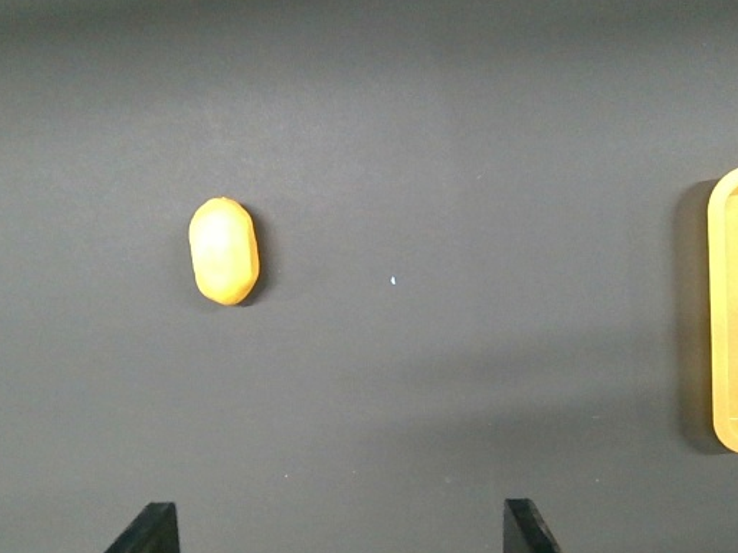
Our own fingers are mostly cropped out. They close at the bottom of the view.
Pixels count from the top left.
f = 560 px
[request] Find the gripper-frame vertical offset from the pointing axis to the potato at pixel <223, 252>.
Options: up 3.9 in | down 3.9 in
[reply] up 3.9 in
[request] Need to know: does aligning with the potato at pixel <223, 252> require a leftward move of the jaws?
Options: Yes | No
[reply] Yes
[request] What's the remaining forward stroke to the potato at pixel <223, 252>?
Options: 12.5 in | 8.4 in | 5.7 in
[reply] 12.5 in
